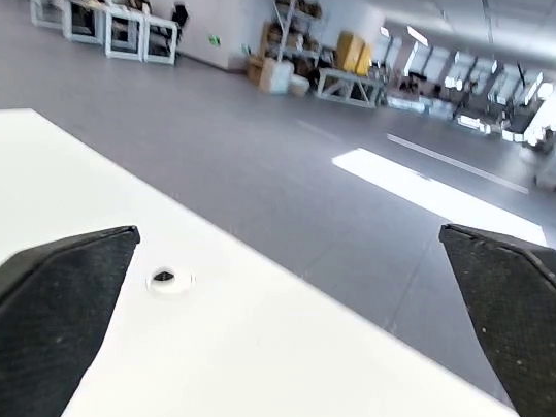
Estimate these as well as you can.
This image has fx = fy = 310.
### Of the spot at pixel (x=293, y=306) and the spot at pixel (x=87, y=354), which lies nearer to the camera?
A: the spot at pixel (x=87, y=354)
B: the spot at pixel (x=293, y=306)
A

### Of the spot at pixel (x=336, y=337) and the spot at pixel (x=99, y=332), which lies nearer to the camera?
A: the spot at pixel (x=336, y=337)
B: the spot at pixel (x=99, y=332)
B

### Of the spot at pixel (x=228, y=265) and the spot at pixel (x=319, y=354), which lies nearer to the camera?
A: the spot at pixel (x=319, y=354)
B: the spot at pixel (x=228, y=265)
A

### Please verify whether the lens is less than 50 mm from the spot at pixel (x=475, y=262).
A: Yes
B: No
B

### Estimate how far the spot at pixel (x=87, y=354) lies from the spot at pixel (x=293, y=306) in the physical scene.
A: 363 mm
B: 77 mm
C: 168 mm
A

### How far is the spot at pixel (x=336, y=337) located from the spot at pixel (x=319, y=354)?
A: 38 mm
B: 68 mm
A

